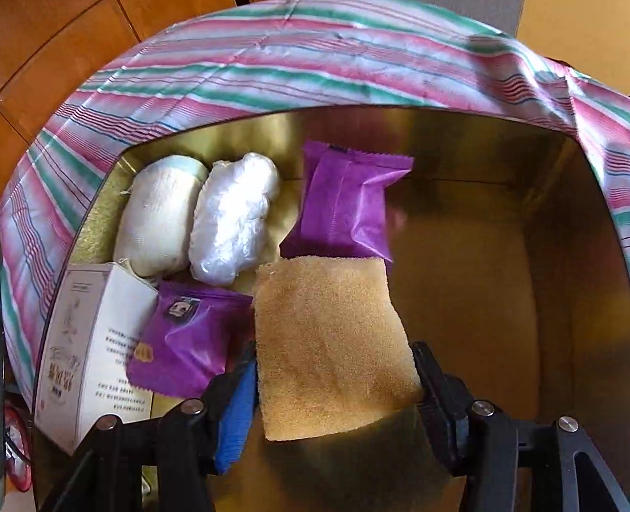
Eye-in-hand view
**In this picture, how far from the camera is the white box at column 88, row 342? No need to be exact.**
105 mm

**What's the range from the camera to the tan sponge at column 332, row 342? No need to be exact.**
102 mm

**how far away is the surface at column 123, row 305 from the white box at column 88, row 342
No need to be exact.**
27 mm

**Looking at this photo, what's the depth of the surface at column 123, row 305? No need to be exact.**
126 mm

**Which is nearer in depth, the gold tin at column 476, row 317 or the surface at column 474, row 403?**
the surface at column 474, row 403

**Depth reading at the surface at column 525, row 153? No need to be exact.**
124 mm

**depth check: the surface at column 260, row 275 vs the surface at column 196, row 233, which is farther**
the surface at column 196, row 233

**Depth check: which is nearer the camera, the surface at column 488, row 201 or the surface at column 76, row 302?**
the surface at column 76, row 302

